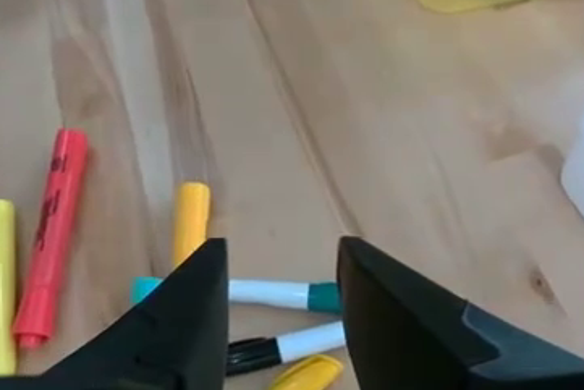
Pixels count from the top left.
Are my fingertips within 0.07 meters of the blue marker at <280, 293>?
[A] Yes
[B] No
B
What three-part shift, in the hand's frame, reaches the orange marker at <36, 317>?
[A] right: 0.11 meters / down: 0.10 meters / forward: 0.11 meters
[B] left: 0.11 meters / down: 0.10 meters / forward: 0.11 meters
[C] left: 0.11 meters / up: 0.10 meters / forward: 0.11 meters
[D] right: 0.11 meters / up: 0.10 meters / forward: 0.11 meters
B
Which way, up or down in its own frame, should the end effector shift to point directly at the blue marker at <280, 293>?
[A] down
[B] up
A
